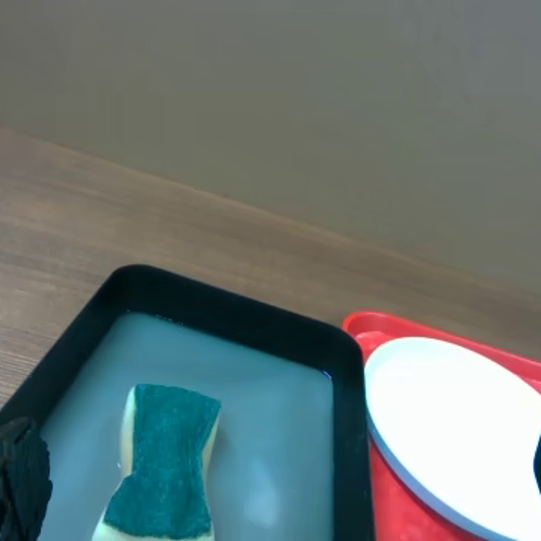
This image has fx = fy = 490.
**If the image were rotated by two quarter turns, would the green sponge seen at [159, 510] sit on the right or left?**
Right.

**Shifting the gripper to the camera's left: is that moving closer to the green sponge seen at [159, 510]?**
Yes.

